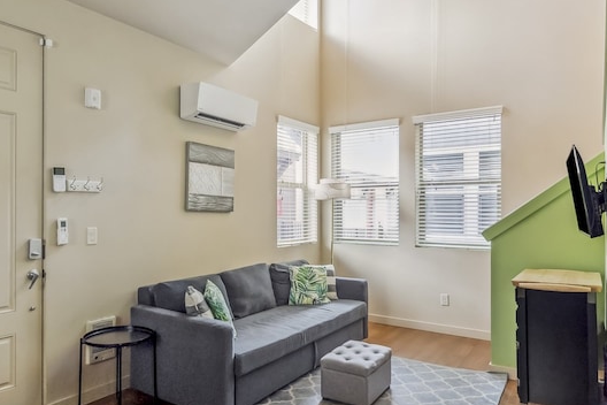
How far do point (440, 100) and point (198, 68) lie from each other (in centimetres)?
269

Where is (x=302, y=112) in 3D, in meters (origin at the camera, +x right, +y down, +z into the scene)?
(-0.01, -1.12, 5.43)

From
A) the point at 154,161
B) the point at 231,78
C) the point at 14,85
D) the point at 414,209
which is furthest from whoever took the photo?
the point at 414,209

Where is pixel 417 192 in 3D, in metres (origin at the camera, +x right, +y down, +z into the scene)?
(1.32, -0.11, 5.09)

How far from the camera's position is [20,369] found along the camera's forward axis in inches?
107

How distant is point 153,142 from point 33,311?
5.00ft

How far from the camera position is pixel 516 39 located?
4573 millimetres

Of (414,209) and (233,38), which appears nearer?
(233,38)

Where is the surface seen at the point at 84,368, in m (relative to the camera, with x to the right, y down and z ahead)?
(-1.55, 1.17, 3.02)

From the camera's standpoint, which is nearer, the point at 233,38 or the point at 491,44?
the point at 233,38

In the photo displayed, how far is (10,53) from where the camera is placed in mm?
2685

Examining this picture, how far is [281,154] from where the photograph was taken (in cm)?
508

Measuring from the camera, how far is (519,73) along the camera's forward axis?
456 cm

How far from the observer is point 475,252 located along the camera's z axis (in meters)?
4.74

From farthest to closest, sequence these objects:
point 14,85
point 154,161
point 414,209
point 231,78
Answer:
point 414,209, point 231,78, point 154,161, point 14,85

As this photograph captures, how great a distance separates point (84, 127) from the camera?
3.05m

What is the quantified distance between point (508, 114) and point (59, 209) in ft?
14.0

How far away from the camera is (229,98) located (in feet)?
13.0

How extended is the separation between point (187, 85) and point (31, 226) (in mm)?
1681

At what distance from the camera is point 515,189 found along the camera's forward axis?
15.0ft

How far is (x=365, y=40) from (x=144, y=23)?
2.92 metres

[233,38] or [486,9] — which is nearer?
[233,38]

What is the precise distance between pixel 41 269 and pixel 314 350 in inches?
83.8
